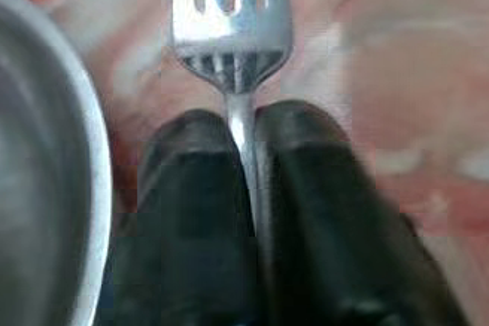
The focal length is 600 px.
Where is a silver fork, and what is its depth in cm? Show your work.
Pixel: (236, 46)
Opposite edges: (173, 37), (291, 37)
Apparent size = 291 - 173 = 118 px
True size ~ 2.3 cm
Depth = focal length * true size / apparent size = 600 * 2.3 / 118 = 11.7 cm
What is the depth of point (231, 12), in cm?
11.6
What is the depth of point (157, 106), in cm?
18.2
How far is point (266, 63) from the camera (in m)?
0.11
